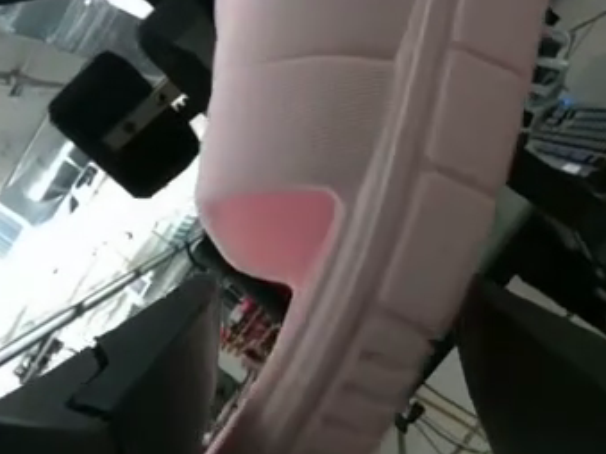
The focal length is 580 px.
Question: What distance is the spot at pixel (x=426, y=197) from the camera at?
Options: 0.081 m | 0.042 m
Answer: 0.081 m

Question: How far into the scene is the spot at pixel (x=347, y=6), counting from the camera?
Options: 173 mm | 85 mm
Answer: 85 mm

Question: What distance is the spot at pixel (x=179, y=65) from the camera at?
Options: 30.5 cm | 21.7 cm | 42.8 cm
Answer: 21.7 cm

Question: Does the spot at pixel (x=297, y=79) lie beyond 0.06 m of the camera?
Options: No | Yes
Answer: Yes

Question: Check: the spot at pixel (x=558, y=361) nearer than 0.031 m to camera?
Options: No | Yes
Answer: No

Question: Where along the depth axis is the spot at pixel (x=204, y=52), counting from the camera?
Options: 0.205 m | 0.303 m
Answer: 0.205 m

